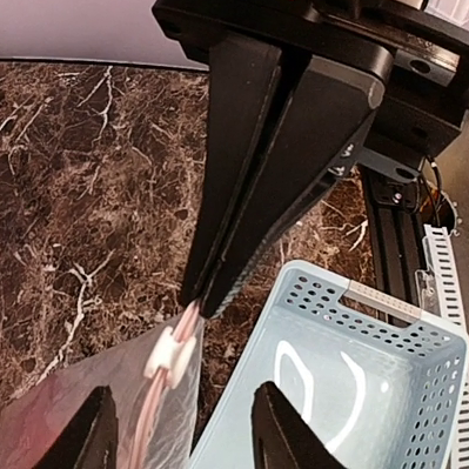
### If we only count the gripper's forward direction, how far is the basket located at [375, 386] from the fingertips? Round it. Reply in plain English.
17 cm.

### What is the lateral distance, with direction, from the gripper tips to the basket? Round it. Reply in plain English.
Probably 20 cm right.

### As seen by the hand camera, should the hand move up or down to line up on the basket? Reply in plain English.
Down, in the image.

